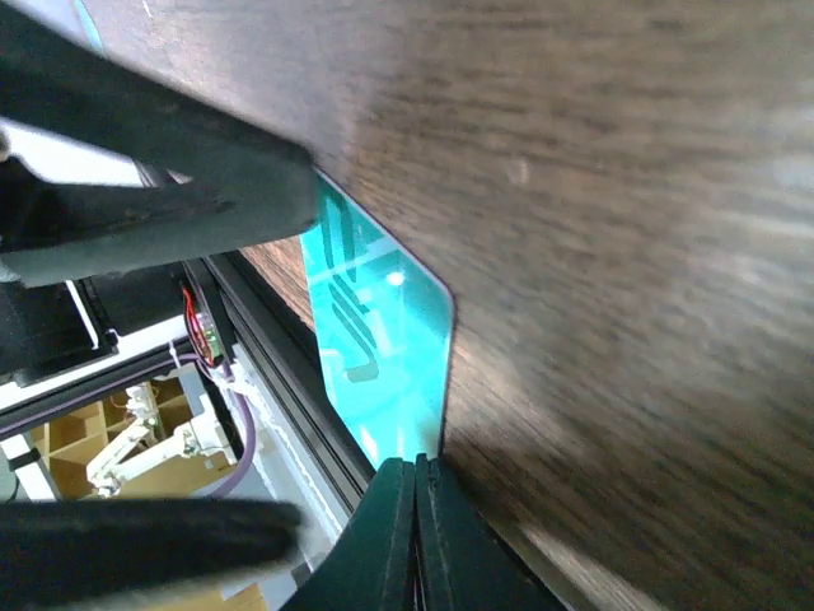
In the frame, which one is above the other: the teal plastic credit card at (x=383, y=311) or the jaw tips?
The teal plastic credit card at (x=383, y=311)
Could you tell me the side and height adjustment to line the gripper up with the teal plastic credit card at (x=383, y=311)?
Left: 0.5 centimeters / up: 3.3 centimeters
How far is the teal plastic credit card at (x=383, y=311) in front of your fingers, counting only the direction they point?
0.9 centimeters
